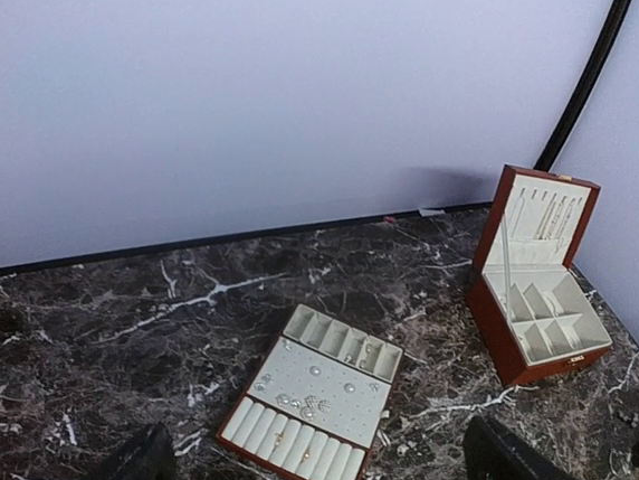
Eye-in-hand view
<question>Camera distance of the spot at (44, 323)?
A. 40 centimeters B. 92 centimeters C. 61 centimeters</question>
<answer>A</answer>
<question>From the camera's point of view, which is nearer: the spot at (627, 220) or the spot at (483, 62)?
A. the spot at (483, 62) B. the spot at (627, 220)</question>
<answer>A</answer>
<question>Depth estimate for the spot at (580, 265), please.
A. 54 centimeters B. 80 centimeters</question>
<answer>B</answer>
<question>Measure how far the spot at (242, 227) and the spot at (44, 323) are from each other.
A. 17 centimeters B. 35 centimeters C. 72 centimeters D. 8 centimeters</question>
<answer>B</answer>
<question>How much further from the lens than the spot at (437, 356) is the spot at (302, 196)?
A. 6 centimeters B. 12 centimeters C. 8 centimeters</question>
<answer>B</answer>
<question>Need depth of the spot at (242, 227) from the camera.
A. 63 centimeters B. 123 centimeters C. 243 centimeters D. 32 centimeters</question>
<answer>A</answer>
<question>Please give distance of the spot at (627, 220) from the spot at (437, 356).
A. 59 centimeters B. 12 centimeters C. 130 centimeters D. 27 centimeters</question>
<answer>A</answer>
